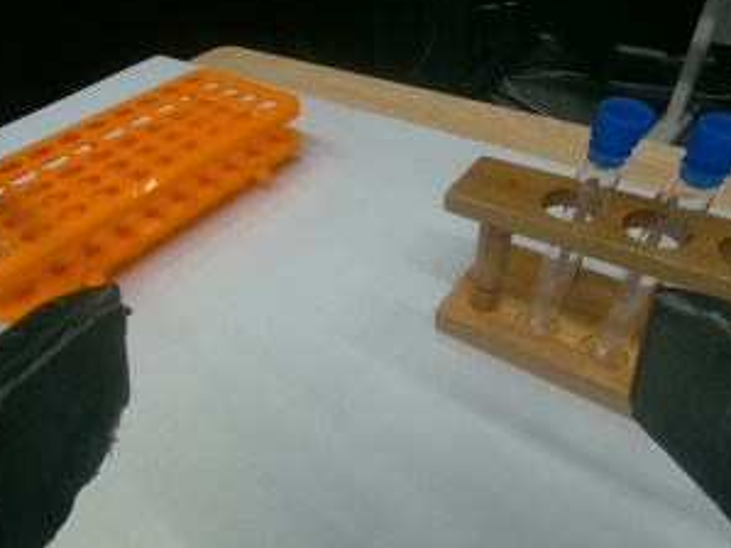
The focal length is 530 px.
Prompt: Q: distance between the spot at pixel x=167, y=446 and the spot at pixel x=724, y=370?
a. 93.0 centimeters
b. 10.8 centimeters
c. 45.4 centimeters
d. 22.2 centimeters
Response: d.

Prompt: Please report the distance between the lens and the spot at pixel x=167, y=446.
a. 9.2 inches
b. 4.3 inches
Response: a.

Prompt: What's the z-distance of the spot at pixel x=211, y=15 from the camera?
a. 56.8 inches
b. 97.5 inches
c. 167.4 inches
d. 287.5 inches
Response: a.

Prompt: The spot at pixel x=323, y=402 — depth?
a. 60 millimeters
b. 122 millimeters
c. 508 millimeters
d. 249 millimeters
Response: d.

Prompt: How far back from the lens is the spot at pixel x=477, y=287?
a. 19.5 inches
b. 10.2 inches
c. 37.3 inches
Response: b.

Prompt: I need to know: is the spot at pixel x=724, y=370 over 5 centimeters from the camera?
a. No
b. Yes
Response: b.

